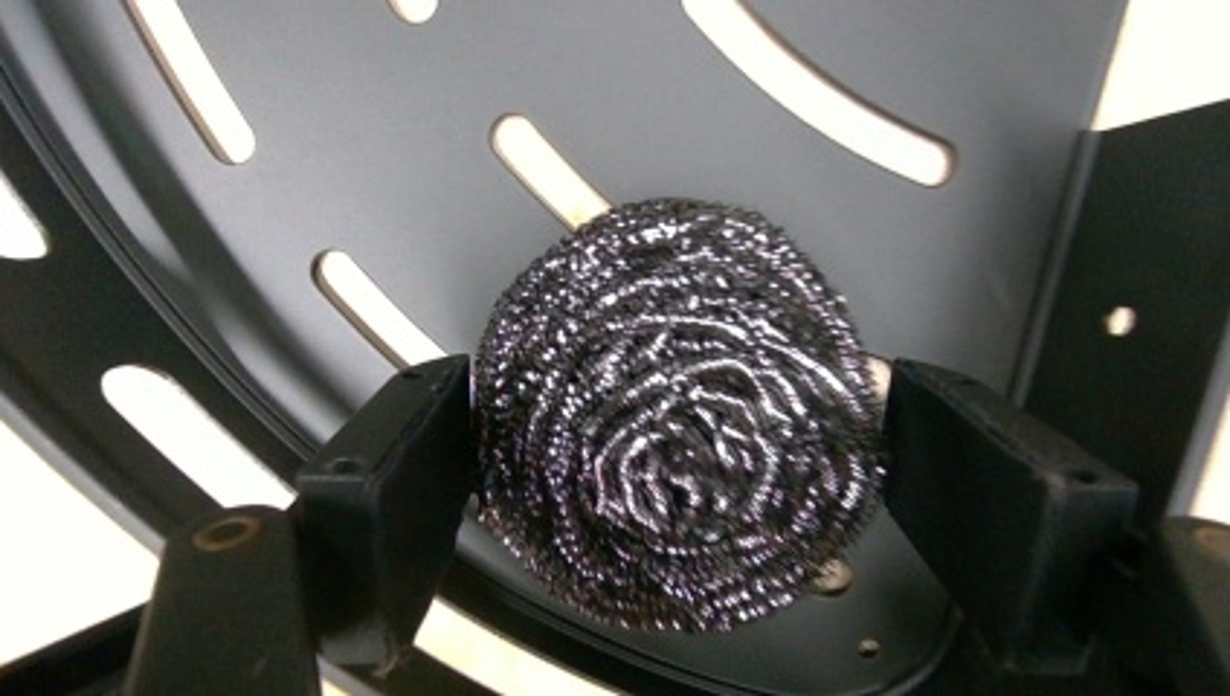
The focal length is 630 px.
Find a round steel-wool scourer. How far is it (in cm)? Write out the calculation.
Position in the image: (680, 448)
Endpoints: (672, 200), (686, 626)
Apparent size = sqrt((686 - 672)^2 + (626 - 200)^2) = 426 px
True size: about 5.4 cm
Distance = focal length * true size / apparent size = 630 * 5.4 / 426 = 8.0 cm
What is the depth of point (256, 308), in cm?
11.5
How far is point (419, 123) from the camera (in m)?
0.11
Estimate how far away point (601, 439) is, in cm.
7.6
